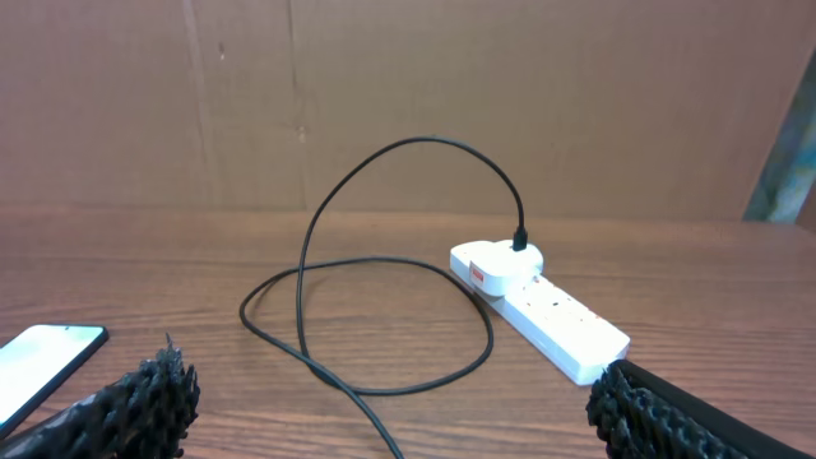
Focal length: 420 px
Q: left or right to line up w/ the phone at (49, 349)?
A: From what I can see, left.
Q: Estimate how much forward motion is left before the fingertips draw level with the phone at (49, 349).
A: 19.8 cm or so.
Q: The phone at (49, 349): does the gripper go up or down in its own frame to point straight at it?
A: The gripper should go down.
